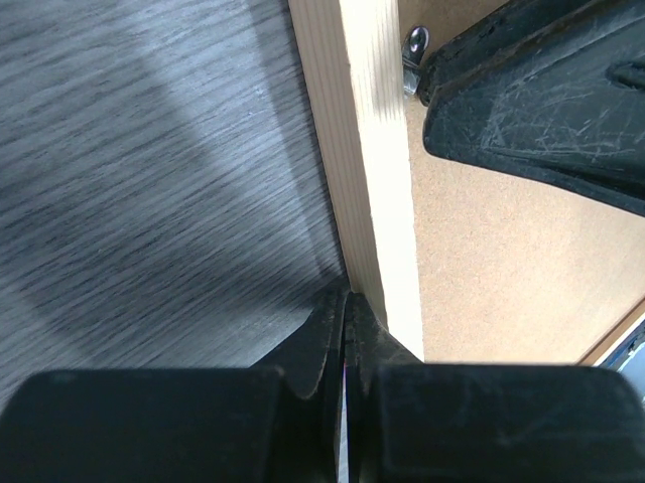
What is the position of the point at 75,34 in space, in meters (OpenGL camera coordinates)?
(-0.043, 0.036, -0.079)

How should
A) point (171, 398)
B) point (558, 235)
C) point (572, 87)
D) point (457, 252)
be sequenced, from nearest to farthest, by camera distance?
1. point (171, 398)
2. point (572, 87)
3. point (457, 252)
4. point (558, 235)

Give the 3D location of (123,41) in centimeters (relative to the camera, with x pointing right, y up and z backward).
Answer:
(-3.7, 3.7, -8.3)

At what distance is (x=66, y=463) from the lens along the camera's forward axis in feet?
0.099

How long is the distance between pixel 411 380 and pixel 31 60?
0.083 m

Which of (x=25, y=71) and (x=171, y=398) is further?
(x=25, y=71)

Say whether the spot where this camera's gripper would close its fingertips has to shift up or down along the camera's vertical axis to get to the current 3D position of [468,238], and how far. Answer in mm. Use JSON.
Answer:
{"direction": "up", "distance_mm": 20}

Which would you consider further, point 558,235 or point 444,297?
point 558,235

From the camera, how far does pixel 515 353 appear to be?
259 mm

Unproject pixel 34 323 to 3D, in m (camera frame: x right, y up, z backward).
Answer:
(-0.063, -0.018, -0.098)

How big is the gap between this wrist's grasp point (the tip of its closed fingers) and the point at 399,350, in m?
0.061

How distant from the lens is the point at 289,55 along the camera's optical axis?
4.02 inches

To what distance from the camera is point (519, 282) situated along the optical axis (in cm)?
21.2

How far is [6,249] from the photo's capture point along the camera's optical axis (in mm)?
89

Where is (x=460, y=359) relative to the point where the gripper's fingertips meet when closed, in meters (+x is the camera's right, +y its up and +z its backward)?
(0.062, -0.041, -0.065)

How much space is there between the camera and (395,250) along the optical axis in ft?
0.410

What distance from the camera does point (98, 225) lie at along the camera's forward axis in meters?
0.096

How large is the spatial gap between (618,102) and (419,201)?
69 mm

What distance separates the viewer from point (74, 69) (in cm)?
8.1

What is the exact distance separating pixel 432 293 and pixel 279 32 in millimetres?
111

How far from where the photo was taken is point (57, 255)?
94 mm

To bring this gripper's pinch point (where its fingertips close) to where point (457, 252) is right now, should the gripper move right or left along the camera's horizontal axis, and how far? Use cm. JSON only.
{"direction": "right", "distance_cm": 4.5}

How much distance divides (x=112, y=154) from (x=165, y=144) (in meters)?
0.011

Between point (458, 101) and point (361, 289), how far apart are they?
0.077 m

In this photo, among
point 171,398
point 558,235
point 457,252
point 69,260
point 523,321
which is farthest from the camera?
point 523,321

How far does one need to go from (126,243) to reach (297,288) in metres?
0.054

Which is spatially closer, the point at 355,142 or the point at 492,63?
the point at 492,63
